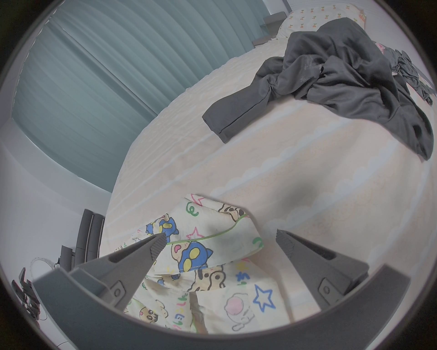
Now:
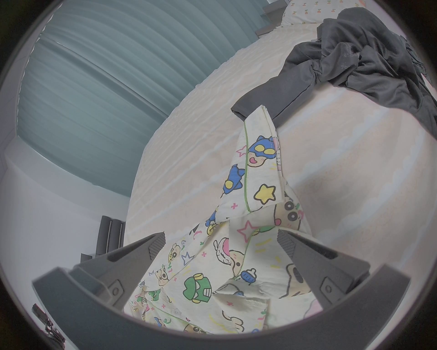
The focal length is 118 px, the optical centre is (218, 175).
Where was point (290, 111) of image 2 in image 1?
[244, 122]
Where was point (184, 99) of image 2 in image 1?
[173, 101]
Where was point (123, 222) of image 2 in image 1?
[104, 216]
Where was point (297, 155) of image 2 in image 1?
[241, 162]
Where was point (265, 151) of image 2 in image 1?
moved
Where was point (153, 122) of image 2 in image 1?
[142, 120]
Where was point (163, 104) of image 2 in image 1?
[154, 104]
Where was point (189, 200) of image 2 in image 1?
[157, 196]
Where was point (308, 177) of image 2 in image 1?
[246, 181]
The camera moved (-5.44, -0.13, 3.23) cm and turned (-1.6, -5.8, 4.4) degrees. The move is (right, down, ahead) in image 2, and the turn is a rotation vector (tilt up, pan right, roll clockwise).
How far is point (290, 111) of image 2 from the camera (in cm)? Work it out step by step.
Same point in image 1: (244, 122)
Lens distortion: too large to triangulate
Depth ≈ 15.1 cm
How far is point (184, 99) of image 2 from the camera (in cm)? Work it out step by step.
Same point in image 1: (173, 101)
Lens distortion: too large to triangulate
Depth ≈ 79.4 cm
